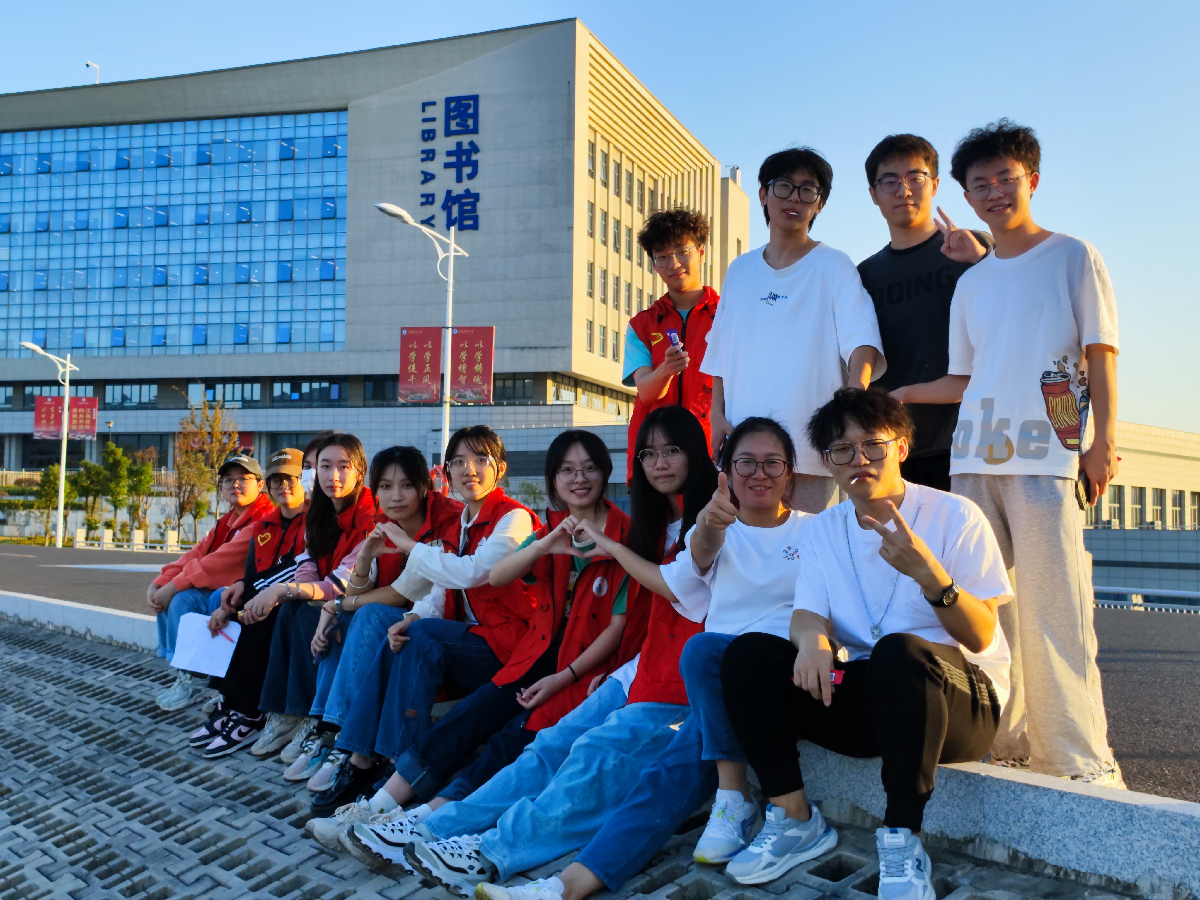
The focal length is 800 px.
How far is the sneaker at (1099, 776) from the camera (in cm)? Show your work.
Edge pixels: (1070, 778), (1114, 760)
Physical size across the line of sight ~ 11.8 cm
Apparent size = sqrt((1114 - 1070)**2 + (778 - 760)**2) = 48 px
Distance = focal length * physical size / apparent size = 800 * 11.8 / 48 = 196.7 cm
